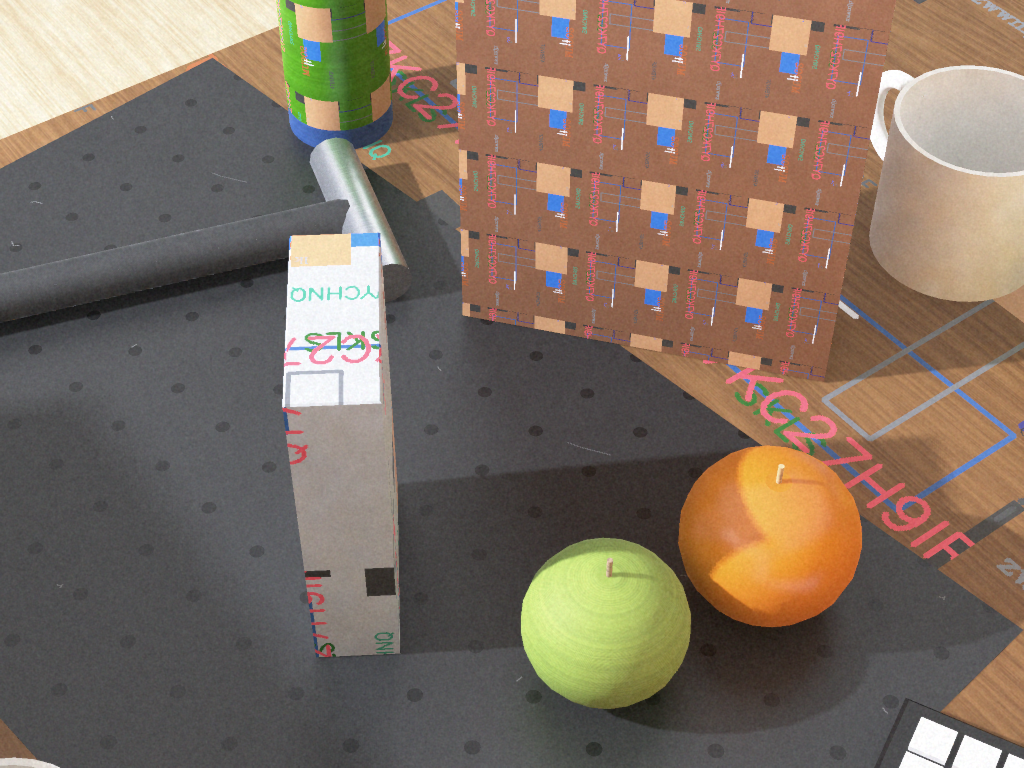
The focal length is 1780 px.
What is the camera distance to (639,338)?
3.016 feet

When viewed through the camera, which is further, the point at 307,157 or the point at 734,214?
the point at 307,157

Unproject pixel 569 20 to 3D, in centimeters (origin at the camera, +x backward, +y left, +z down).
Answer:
(-78.9, -2.5, -16.1)

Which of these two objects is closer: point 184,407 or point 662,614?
point 662,614

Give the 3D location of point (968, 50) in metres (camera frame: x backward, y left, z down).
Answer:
(-1.104, -0.283, -0.207)

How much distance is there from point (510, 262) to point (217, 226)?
0.166 metres

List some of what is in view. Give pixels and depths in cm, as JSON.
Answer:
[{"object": "hammer", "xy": [215, 246], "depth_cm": 94.4}, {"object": "box", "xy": [343, 442], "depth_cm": 68.8}]

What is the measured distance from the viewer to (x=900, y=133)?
2.991 feet

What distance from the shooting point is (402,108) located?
3.486 ft

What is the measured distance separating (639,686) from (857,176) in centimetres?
25.3

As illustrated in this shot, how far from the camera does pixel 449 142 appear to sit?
3.414 feet

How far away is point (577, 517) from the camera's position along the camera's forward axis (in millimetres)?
848

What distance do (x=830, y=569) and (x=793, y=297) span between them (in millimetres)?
165

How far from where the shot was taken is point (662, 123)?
32.15 inches

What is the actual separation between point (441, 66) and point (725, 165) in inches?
12.44

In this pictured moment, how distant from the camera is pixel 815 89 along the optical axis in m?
0.782

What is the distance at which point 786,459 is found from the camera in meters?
0.777

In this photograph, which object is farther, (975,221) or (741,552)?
(975,221)
